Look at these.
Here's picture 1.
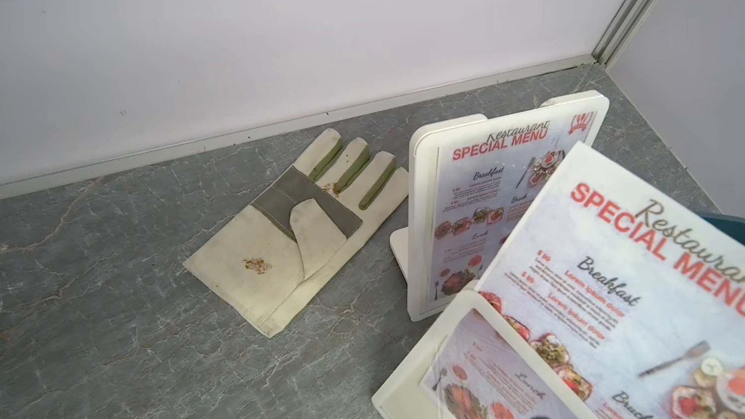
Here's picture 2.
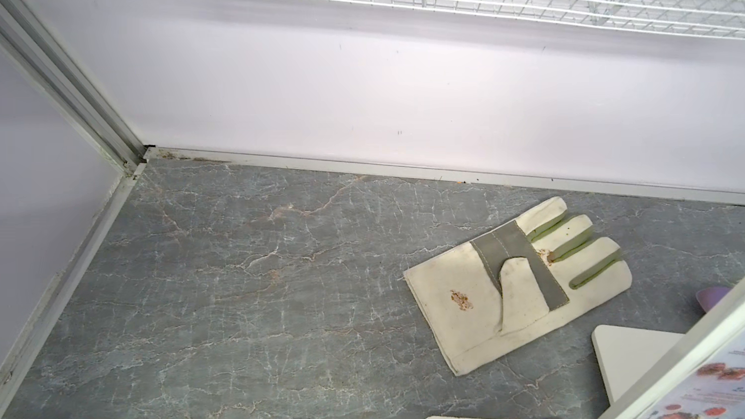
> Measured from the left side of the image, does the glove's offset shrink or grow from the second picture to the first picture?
Shrink.
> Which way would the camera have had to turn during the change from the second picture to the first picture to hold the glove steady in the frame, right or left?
Left.
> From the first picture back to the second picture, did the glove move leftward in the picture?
No.
